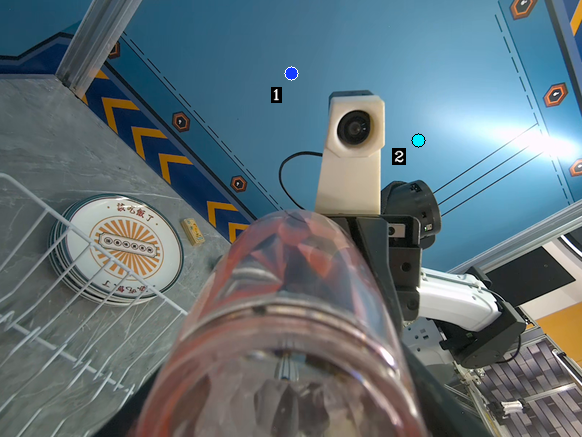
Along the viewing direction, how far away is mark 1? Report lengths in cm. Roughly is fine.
54 cm.
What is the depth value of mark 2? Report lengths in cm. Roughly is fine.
59 cm.
